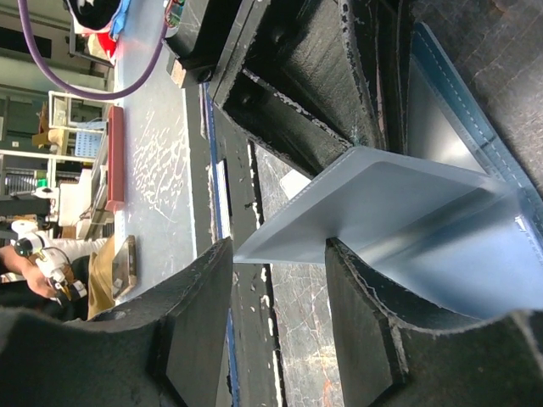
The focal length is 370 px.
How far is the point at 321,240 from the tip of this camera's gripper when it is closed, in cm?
1.8

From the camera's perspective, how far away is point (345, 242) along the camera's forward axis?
14.7 centimetres

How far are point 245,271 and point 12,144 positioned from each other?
17.820 ft

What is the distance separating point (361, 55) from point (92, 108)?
17.252 ft

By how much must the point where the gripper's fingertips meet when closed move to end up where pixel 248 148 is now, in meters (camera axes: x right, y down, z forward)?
(-0.020, -0.059, 0.130)

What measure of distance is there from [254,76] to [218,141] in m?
0.20

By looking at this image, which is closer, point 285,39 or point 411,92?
point 285,39

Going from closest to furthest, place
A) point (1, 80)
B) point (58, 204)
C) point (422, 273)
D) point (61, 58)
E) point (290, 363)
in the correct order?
point (422, 273) → point (290, 363) → point (58, 204) → point (1, 80) → point (61, 58)

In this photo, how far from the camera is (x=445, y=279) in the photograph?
0.14 meters

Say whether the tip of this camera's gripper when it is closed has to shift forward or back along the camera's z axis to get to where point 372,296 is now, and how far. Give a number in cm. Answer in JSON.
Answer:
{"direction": "back", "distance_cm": 6.4}

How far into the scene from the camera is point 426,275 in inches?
5.62

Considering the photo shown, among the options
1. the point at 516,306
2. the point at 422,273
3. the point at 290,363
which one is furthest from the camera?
the point at 290,363

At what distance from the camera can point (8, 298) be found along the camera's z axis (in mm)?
925

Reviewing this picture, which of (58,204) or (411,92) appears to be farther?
(58,204)

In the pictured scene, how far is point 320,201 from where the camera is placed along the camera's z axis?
116 mm

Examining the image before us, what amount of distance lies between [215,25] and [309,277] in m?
0.14

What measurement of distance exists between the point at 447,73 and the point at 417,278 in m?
0.08

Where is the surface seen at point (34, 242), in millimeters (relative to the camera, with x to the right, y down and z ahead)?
(-603, 101, 945)

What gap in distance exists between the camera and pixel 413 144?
0.15m

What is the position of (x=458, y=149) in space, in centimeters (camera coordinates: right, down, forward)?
(6.9, -2.0, 13.3)

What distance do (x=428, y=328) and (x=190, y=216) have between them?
12.90 inches

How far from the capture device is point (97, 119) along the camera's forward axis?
15.463 ft

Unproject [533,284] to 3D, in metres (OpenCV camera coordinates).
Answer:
(0.081, 0.025, 0.110)

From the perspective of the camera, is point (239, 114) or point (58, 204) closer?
point (239, 114)

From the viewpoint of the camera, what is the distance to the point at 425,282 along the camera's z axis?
143mm

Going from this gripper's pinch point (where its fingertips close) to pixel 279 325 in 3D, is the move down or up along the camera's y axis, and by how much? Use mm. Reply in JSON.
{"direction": "down", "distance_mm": 60}

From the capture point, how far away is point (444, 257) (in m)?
0.14
